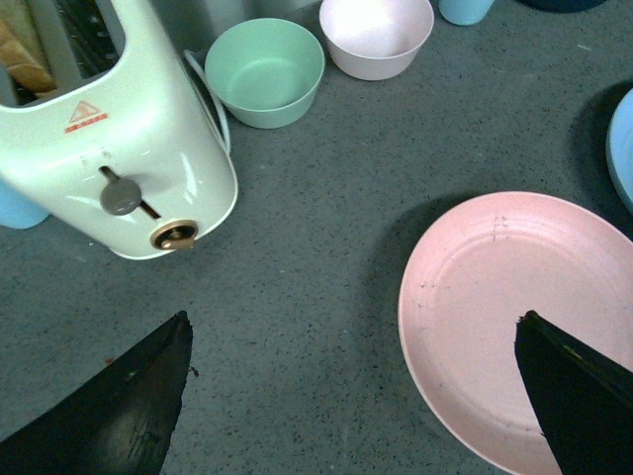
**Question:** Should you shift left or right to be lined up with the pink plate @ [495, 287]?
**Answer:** right

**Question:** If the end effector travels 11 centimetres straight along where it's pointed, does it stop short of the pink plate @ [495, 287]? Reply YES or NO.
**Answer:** YES

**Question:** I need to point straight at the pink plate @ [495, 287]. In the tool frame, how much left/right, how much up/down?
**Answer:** right: 14.8 centimetres, down: 13.6 centimetres

